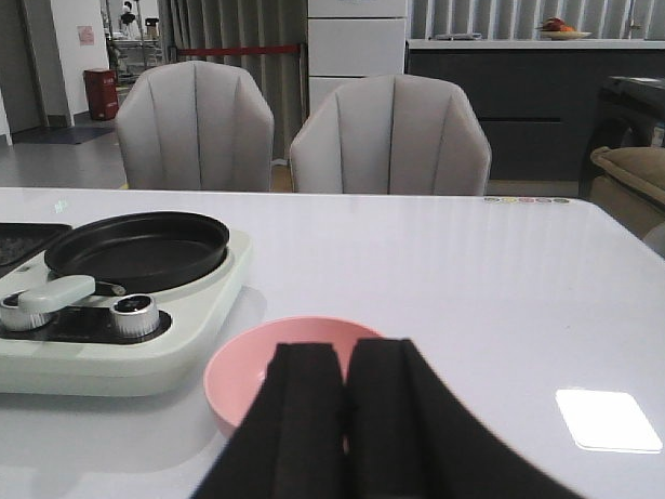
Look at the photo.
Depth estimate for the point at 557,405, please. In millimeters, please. roughly 411 millimetres
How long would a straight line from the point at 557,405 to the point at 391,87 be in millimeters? roughly 1084 millimetres
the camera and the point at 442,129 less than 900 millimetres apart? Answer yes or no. no
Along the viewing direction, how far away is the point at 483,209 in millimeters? roughly 840 millimetres
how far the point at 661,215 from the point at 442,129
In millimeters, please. roughly 571 millimetres
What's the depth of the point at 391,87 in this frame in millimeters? roughly 1354 millimetres
